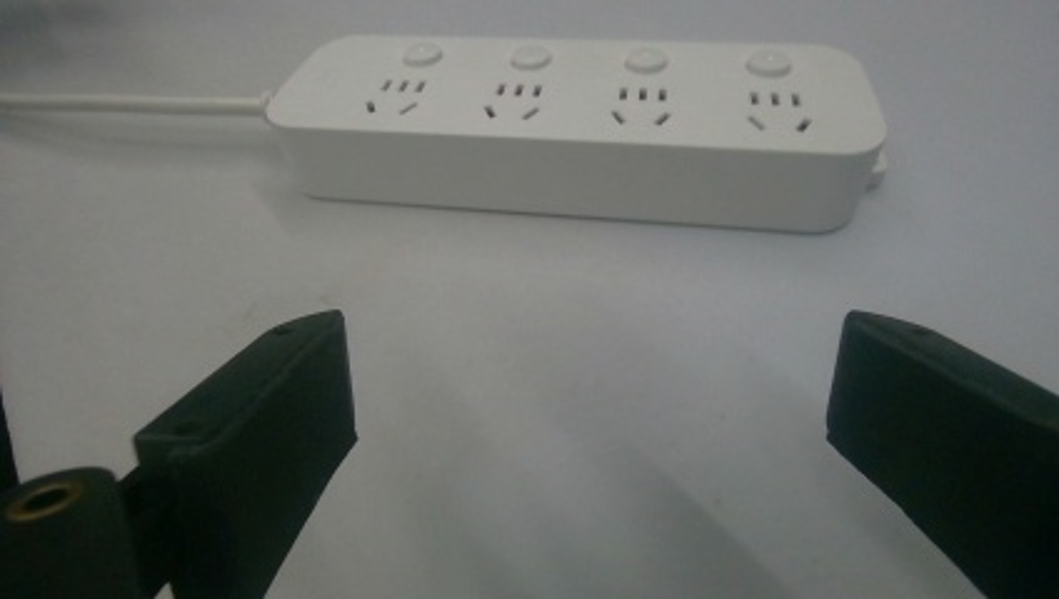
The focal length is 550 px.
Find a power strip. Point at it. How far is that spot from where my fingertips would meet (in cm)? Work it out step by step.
Where the fingertips would meet: pixel (571, 330), depth ≈ 11.2 cm
Power strip: pixel (693, 133), depth ≈ 16.5 cm
Forward = object depth − fingertip depth = 16.5 − 11.2 = 5.3 cm
Right of the fingertips ≈ 4.1 cm
Down from the fingertips ≈ -5.7 cm
Straight-line distance = √(forward² + right² + down²) = √(5.3² + 4.1² + (-5.7)²) = 8.8 cm
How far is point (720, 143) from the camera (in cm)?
16.1
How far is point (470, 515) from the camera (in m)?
0.127
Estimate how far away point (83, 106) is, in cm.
22.4
